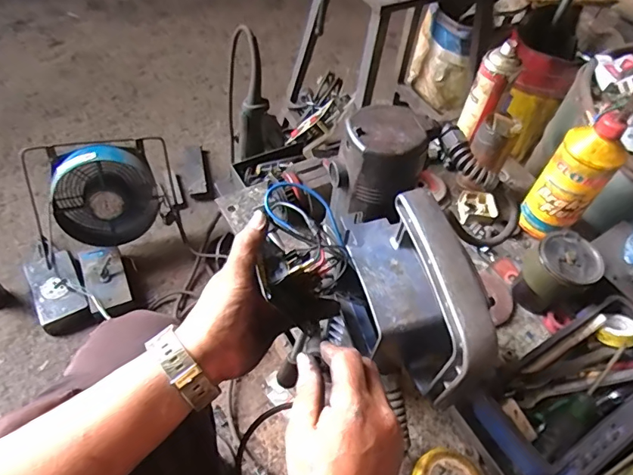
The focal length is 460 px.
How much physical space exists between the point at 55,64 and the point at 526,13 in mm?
1339

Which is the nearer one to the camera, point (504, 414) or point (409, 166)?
point (409, 166)

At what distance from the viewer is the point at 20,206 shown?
108.6cm

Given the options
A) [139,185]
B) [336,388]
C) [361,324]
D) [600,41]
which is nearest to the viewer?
[336,388]

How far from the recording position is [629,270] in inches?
26.13

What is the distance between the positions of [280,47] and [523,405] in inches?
53.63

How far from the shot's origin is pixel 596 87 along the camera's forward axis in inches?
33.74

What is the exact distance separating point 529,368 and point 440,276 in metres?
0.342

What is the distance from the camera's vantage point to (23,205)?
1.092 metres

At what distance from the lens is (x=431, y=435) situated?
581mm

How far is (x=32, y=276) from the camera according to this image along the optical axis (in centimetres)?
95.9

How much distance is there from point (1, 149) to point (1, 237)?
28.9 centimetres

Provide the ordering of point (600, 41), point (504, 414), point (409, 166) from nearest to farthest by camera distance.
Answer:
point (409, 166) → point (504, 414) → point (600, 41)

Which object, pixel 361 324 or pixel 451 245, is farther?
pixel 361 324

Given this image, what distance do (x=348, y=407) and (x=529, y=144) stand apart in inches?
40.34

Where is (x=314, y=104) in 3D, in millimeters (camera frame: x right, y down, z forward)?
(-3, -290, 1005)

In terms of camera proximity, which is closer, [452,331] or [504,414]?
[452,331]

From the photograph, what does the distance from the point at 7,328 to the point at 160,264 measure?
33.2 cm

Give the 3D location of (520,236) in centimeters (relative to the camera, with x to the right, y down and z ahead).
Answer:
(34.4, -0.2, 77.5)

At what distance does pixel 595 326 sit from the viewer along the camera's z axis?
2.033ft

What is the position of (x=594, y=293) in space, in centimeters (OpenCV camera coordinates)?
(39.7, 8.1, 65.8)

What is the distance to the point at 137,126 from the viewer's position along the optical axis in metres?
1.288

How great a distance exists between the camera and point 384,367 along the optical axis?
460mm
